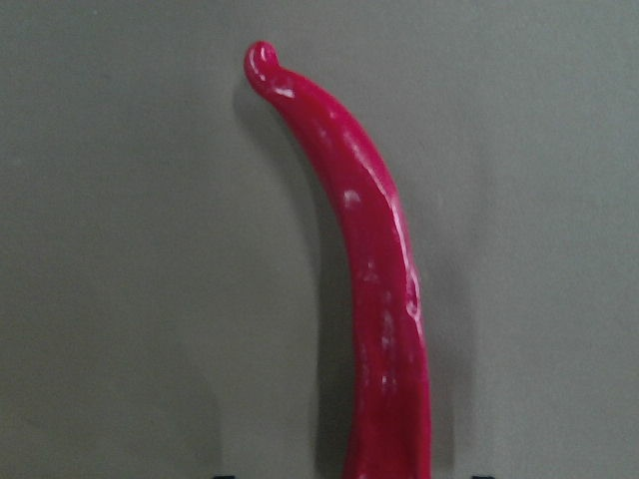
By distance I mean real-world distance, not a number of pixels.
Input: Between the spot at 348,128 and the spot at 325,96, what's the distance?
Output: roughly 1.3 cm
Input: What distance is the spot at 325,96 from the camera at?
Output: It's about 15.1 cm away.
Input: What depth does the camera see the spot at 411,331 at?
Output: About 14.8 cm from the camera.
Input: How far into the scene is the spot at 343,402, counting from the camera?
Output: Roughly 16.3 cm.
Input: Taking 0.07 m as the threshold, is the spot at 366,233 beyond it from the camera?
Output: yes
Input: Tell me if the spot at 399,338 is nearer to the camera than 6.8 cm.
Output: no
